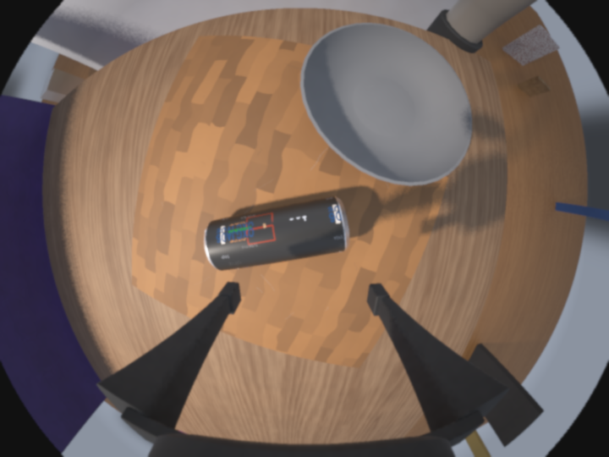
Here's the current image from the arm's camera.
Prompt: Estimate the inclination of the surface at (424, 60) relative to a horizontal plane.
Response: Around 51 deg

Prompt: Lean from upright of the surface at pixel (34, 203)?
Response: Around 0 deg

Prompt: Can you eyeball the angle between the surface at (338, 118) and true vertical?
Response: Around 59 deg

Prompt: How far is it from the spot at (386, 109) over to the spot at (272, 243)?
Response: Around 19.2 cm

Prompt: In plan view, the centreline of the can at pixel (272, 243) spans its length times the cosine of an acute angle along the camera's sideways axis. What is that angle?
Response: Around 11 deg

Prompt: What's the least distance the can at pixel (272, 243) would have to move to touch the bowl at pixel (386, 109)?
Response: Around 3.2 cm

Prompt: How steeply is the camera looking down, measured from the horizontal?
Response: Around 80 deg

